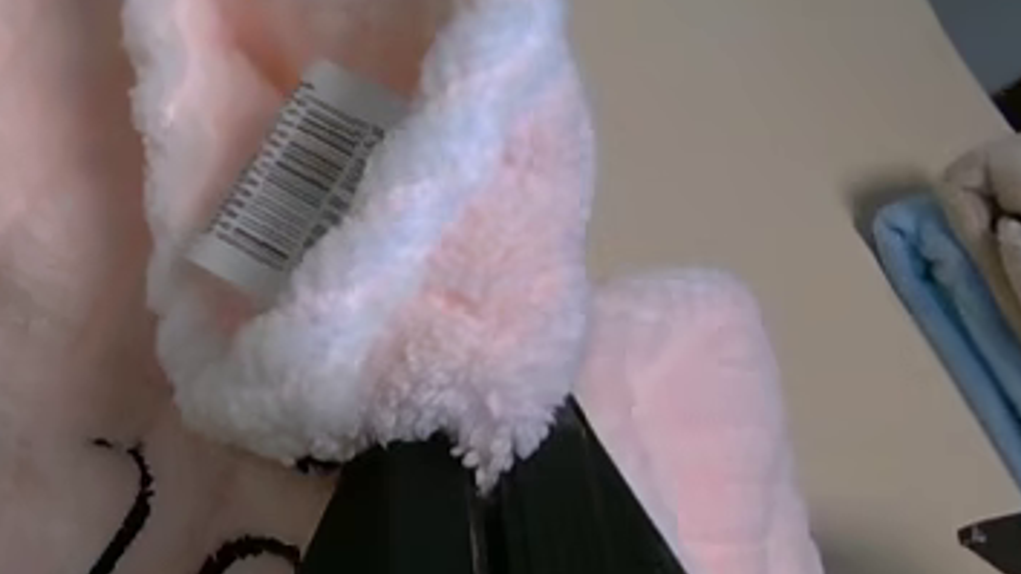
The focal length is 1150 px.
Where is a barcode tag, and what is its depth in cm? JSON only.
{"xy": [292, 194], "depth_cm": 10.8}
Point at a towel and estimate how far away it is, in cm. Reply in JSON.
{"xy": [44, 96], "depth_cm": 12.1}
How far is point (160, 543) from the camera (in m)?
0.12
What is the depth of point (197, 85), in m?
0.11
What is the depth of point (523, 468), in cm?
9.2
